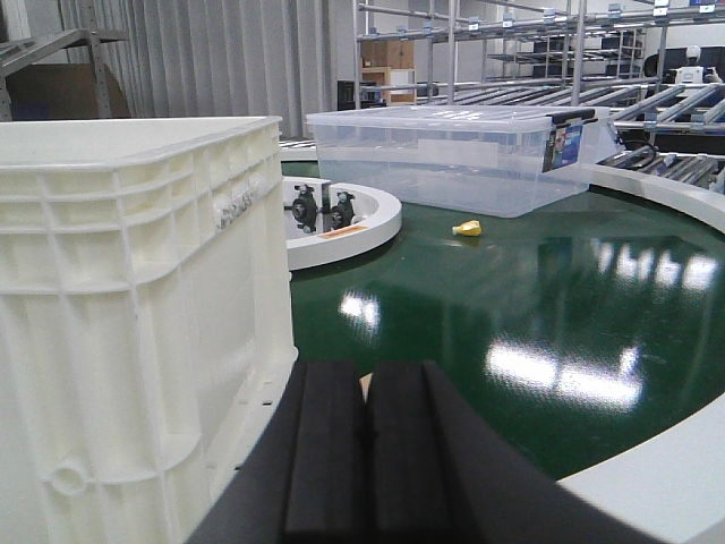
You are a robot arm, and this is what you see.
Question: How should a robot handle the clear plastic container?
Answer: Grip it gently and keep it level, so the thin plastic doesn't bend or crack.

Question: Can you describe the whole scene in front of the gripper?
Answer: A shiny dark green surface with a white curved rim holds a cream plastic bin on the left and a clear plastic container towards the back. Between them are a round white part with small black items on it and a little yellow object. Metal racks and a grey corrugated wall or curtain stand in the background.

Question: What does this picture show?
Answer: It shows a gripper's view of a glossy green surface with a cream bin, a clear plastic container and a few small items on it.

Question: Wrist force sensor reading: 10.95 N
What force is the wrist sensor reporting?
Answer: 10.95 N

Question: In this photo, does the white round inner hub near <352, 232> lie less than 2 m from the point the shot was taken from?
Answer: Yes

